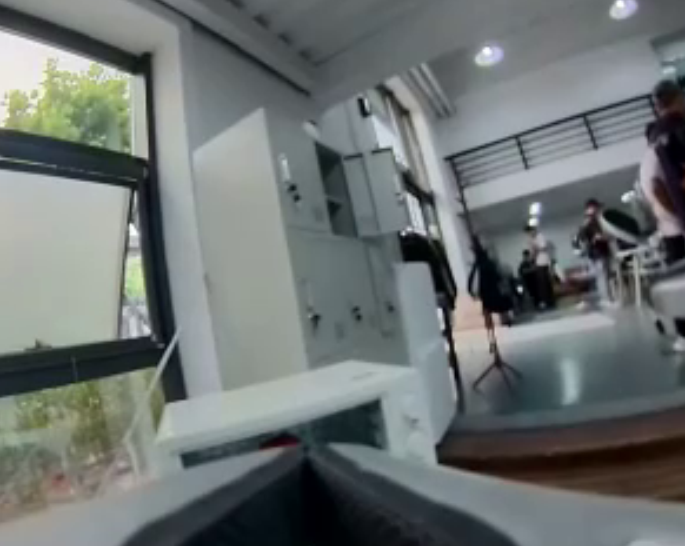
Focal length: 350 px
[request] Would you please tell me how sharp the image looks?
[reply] Rather soft and blurry
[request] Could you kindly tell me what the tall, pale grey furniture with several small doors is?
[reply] A set of lockers
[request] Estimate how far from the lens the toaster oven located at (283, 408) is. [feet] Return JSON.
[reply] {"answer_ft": 1.6}
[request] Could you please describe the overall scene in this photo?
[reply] This is a tilted view of a bright, high-ceilinged indoor space with windows on the left and pale storage furniture along the wall. Several people are standing in the background on a shiny floor, below an upper level with a dark railing. Part of a dark gripper shows at the bottom edge.
